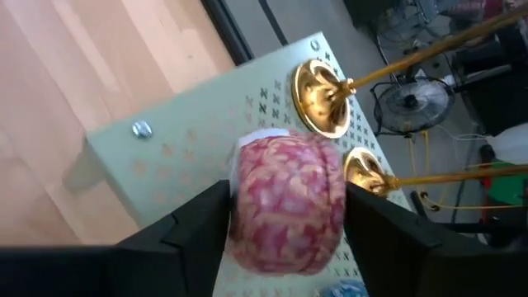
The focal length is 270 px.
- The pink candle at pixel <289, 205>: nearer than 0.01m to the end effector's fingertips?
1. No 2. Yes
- 1
